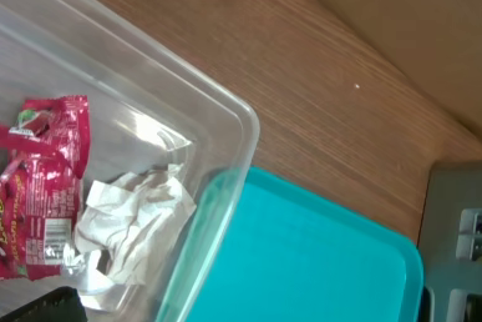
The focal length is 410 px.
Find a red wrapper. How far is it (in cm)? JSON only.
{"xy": [35, 190], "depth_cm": 28.3}
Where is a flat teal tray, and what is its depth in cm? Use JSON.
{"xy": [302, 290], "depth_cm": 41.8}
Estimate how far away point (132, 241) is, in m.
0.30
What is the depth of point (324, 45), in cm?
47.5
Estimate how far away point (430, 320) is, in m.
0.47
